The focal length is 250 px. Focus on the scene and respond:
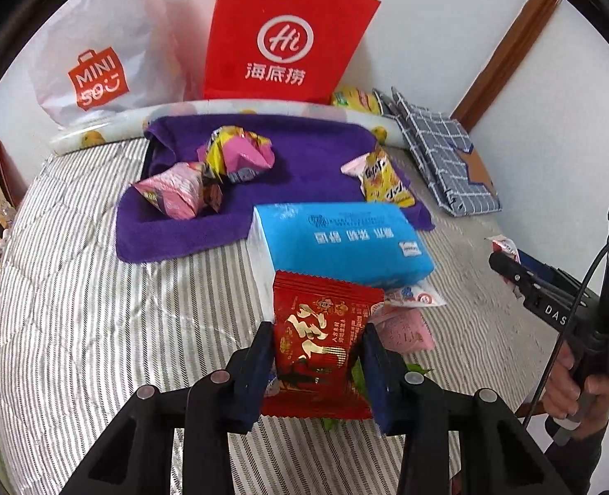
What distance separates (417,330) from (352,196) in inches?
7.54

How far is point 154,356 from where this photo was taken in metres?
0.16

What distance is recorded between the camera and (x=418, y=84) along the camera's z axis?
1.673ft

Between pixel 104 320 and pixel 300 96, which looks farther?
pixel 300 96

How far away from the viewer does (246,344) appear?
19.0 centimetres

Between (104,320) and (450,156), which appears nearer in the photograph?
(104,320)

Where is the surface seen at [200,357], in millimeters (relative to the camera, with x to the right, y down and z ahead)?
(-82, 84, 172)

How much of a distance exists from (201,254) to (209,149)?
0.12 m

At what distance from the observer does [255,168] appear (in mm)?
252

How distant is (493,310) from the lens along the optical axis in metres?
0.29

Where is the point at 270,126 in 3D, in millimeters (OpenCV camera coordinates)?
(-53, -185, 354)

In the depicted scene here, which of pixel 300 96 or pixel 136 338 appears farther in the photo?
pixel 300 96

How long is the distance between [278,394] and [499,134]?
0.79m

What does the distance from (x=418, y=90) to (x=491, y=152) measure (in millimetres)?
273

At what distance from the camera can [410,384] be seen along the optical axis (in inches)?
2.58

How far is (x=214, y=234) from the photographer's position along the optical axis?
0.21 meters

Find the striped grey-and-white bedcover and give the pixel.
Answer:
(85, 294)

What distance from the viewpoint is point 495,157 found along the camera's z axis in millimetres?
533
